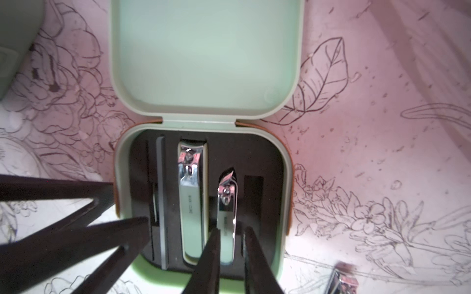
pos of the small clipper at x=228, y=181 relative to cam, x right, y down, z forward, in metres
(-0.002, 0.022, 0.104)
Express the lid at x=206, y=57's location in a fingertip-centered frame whose axes match the camera (x right, y down, z forward). Units: metres.
(-0.016, -0.099, 0.005)
